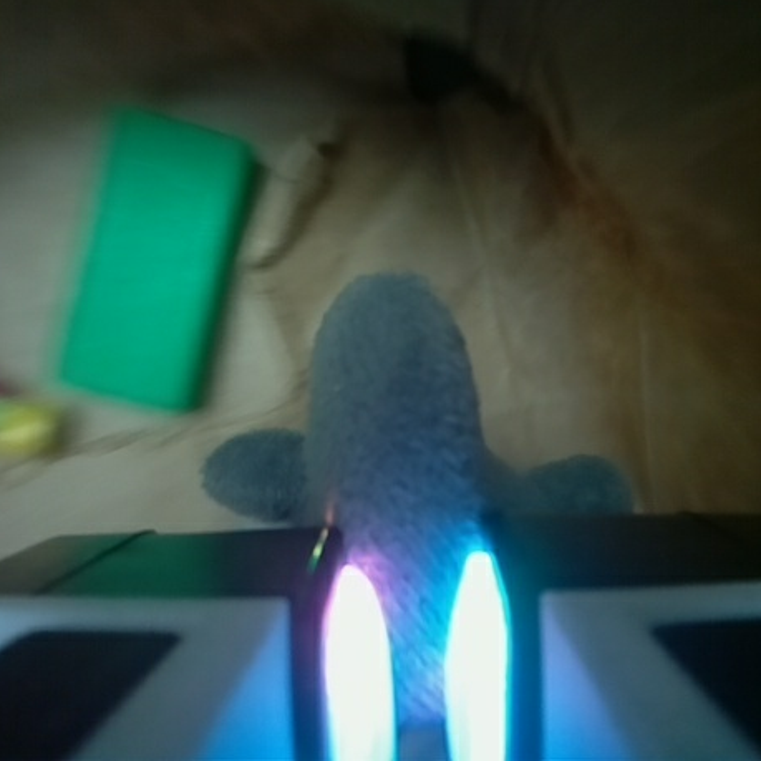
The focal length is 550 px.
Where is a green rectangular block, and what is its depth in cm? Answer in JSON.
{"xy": [178, 179], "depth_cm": 11.3}
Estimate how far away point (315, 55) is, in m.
0.123
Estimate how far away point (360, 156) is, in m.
0.124
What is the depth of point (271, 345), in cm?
12.9
